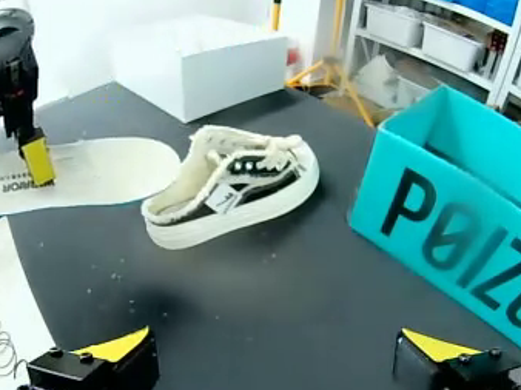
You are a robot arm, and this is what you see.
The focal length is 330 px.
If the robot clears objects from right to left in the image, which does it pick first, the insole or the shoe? the shoe
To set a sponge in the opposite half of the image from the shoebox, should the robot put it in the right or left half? left
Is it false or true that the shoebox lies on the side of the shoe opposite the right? false
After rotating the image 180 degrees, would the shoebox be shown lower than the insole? no
